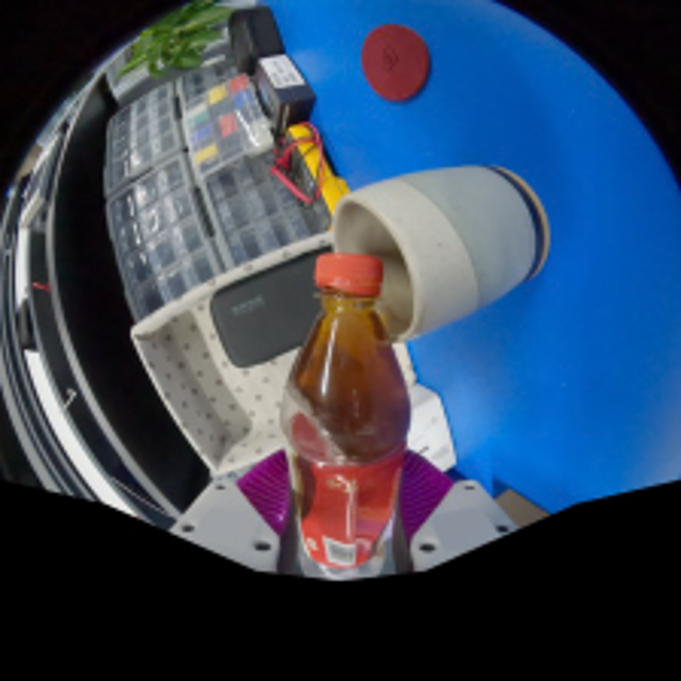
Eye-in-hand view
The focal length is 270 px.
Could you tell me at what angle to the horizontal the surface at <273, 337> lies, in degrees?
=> 89 deg
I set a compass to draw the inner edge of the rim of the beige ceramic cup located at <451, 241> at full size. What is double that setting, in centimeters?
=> 6.3 centimetres
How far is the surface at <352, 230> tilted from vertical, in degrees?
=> 7 deg
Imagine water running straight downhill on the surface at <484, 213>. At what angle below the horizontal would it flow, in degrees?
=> 89 deg
